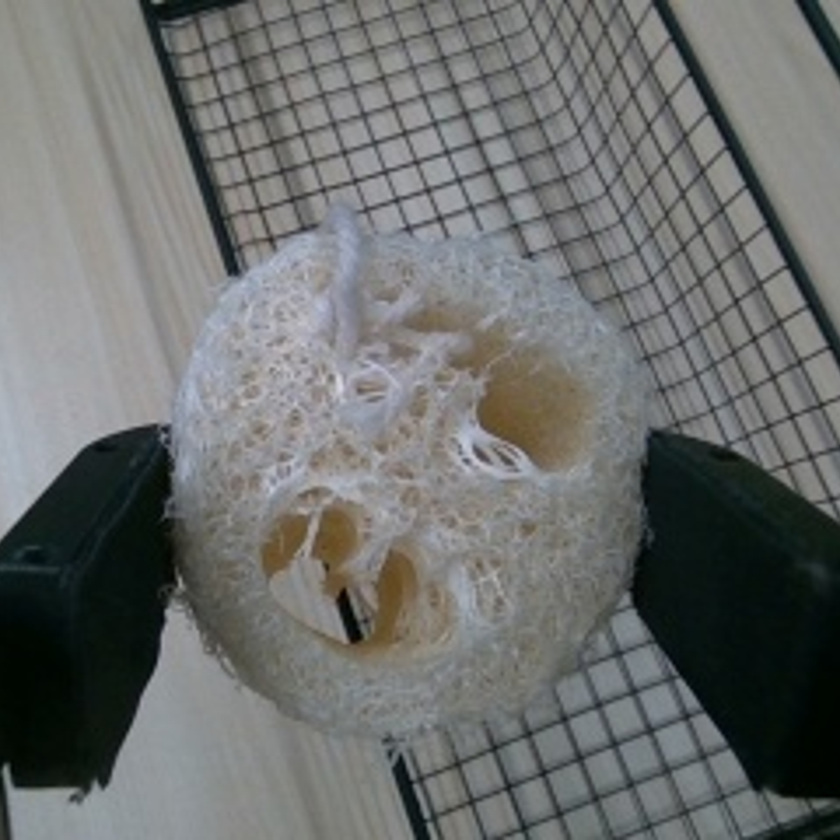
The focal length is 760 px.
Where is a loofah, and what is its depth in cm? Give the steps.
Location: (407, 432)
Edges: (346, 734), (460, 243)
Apparent span = √((460 − 346)² + (734 − 243)²) = 504 px
Real span ≈ 5.9 cm
Distance from the camera = focal length × real span ÷ apparent span = 760 × 5.9 ÷ 504 = 8.9 cm
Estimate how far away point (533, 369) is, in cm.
9.1
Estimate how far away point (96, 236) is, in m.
0.292
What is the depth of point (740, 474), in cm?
8.2
